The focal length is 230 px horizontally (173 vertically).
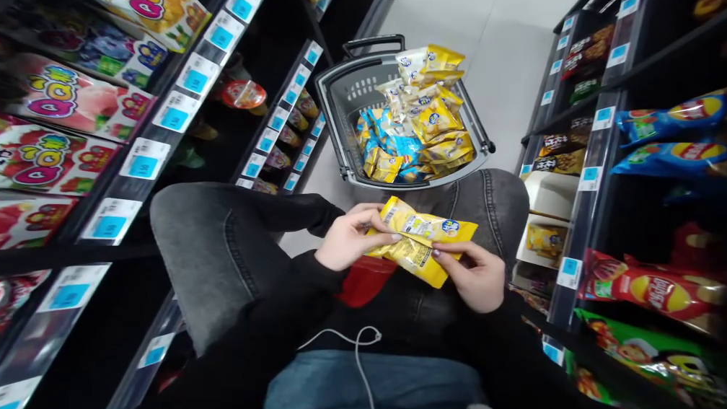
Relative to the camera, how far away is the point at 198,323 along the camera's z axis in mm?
347

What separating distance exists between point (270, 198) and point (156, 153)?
20.2 centimetres

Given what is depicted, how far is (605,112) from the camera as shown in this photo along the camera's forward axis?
1.578ft

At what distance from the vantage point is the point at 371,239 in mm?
267

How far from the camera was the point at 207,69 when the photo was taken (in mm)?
416

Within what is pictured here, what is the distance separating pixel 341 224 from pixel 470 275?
0.16 metres

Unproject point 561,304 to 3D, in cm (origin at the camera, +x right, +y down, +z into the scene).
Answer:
(42.6, 28.8, 46.5)

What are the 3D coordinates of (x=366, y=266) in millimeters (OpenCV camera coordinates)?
(7, 154, 453)

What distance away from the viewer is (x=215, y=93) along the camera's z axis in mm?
556

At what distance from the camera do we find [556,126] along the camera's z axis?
2.505ft

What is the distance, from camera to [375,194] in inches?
37.01

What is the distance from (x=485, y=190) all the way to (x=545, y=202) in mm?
601

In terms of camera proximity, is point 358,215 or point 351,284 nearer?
point 358,215

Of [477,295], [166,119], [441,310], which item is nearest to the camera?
[477,295]

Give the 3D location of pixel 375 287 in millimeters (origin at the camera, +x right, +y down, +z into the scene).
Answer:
(24, 199, 439)

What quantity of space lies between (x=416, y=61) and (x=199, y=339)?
0.80 metres

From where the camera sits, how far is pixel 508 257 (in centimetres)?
31.4

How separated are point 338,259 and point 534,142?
96.4cm

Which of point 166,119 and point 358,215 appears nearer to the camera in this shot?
point 358,215

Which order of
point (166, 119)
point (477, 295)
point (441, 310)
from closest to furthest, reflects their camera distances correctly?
point (477, 295)
point (441, 310)
point (166, 119)

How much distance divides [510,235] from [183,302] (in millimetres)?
461

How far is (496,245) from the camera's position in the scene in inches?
12.06
